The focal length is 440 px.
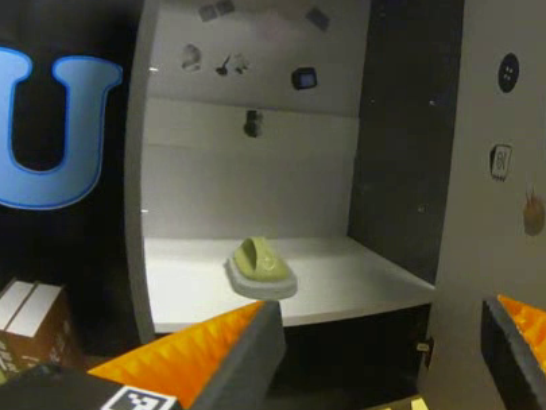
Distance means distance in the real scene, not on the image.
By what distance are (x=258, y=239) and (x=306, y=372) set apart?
0.773ft

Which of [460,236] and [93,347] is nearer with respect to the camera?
[460,236]

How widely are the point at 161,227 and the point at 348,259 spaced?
294mm

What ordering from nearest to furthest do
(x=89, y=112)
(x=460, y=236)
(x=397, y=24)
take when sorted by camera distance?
(x=460, y=236) → (x=397, y=24) → (x=89, y=112)

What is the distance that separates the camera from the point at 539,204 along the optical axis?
32.2cm

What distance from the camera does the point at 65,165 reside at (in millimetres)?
728

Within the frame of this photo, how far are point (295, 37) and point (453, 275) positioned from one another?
480 mm

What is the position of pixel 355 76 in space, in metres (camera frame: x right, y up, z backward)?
(0.138, 0.250, -0.697)

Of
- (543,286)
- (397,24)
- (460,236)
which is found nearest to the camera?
(543,286)

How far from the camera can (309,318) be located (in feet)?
1.486

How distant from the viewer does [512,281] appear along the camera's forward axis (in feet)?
1.181

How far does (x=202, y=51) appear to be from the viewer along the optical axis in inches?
24.45

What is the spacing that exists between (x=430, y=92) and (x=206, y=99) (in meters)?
0.336

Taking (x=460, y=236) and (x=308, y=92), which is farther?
(x=308, y=92)

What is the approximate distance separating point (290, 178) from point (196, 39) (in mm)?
293

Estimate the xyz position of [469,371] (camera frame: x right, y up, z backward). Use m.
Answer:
(0.200, -0.228, -0.423)

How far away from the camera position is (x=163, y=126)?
0.631 meters

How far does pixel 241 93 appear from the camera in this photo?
655mm

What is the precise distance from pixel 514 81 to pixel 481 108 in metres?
0.059

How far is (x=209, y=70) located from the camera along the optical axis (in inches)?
24.86

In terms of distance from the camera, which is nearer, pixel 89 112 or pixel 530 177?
pixel 530 177

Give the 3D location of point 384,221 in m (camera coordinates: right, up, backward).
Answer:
(0.168, -0.032, -0.643)

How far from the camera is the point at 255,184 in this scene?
2.285 feet
